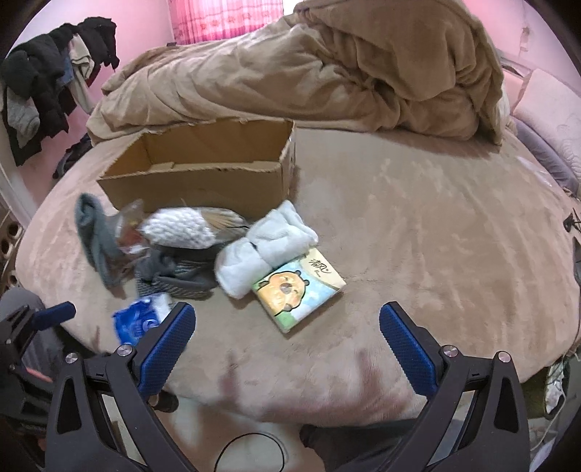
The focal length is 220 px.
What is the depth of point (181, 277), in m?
0.186
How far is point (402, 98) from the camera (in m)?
0.348
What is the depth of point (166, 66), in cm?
41.0
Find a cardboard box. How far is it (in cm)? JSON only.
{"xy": [227, 179], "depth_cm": 19.5}
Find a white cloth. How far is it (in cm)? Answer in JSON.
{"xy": [240, 266], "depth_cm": 17.8}
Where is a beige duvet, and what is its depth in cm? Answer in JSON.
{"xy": [358, 68], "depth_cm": 34.6}
